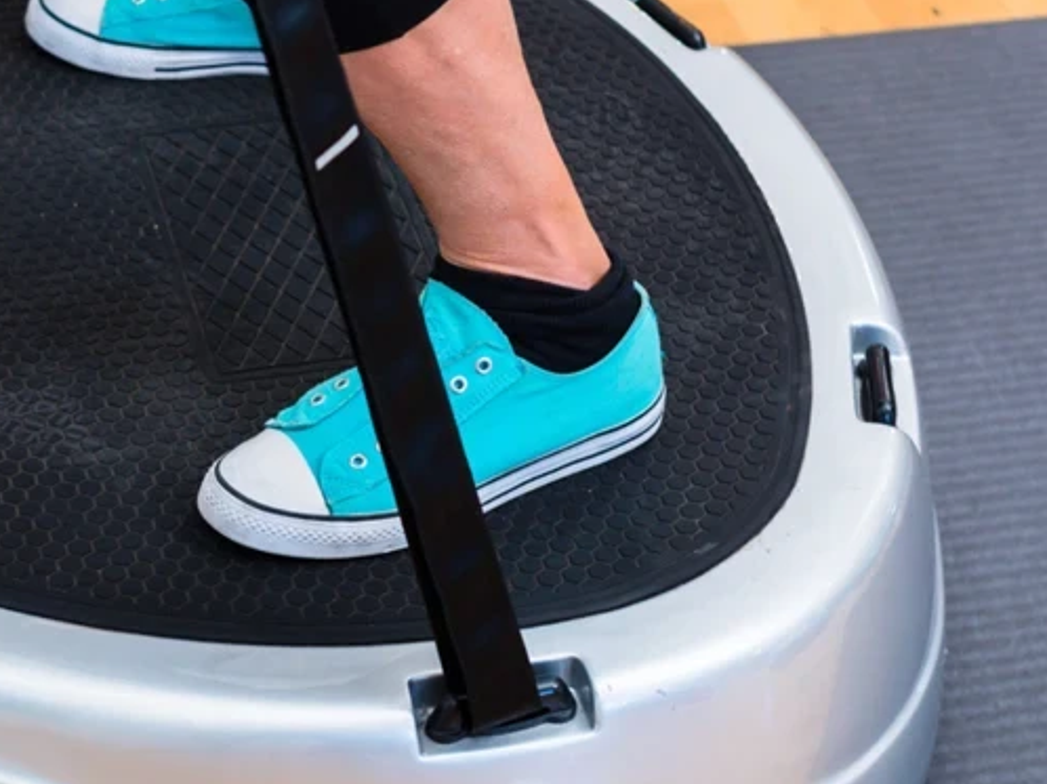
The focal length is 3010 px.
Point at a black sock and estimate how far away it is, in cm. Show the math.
Location: (551, 314)
Opposite edges: (432, 276), (629, 328)
Span in pixels = sqrt((629 - 432)**2 + (328 - 276)**2) = 204 px
Physical span ~ 10.4 cm
Distance = focal length * physical span / span in pixels = 3010 * 10.4 / 204 = 153.5 cm
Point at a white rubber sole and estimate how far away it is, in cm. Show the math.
Location: (387, 526)
Opposite edges: (228, 539), (657, 429)
Span in pixels = sqrt((657 - 228)**2 + (539 - 429)**2) = 443 px
Physical span ~ 22.4 cm
Distance = focal length * physical span / span in pixels = 3010 * 22.4 / 443 = 152.2 cm
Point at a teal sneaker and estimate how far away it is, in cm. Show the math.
Location: (493, 417)
Opposite edges: (202, 509), (661, 366)
Span in pixels = sqrt((661 - 202)**2 + (509 - 366)**2) = 481 px
Physical span ~ 24.5 cm
Distance = focal length * physical span / span in pixels = 3010 * 24.5 / 481 = 153.3 cm
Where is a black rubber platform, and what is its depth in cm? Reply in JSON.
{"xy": [238, 314], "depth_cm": 168.8}
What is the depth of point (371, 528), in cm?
152.9
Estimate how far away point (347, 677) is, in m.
1.464
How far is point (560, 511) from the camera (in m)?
1.558
